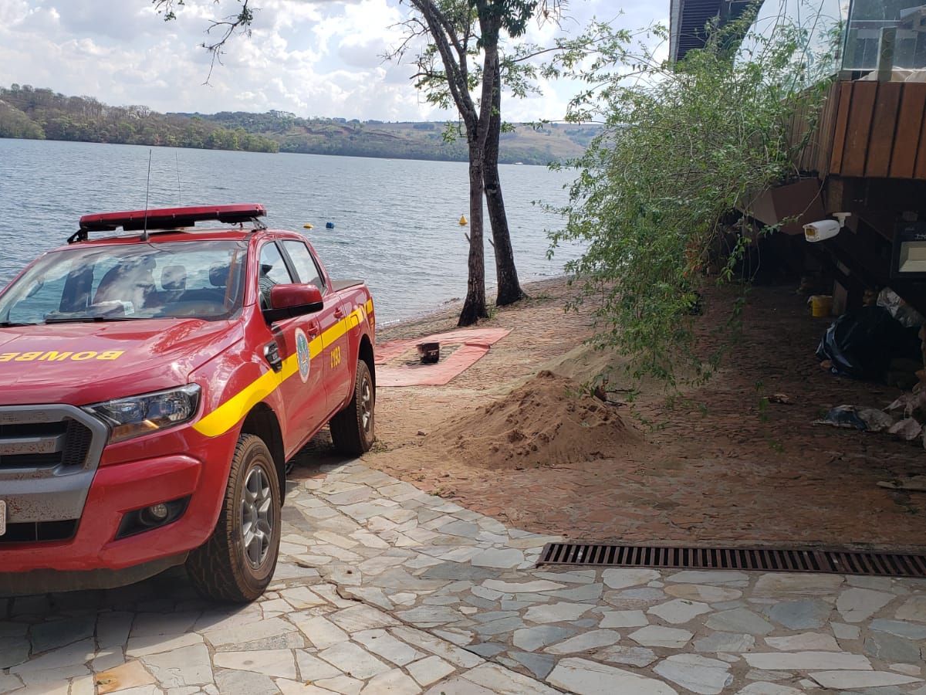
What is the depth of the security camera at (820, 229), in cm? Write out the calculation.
Edge pixels: (803, 235), (841, 224)
Actual size ~ 27.8 cm
Size in the image = sqrt((841 - 803)**2 + (235 - 224)**2) = 40 px
Focal length ~ 890 px
Distance from the camera = focal length * actual size / size in the image = 890 * 27.8 / 40 = 618.5 cm
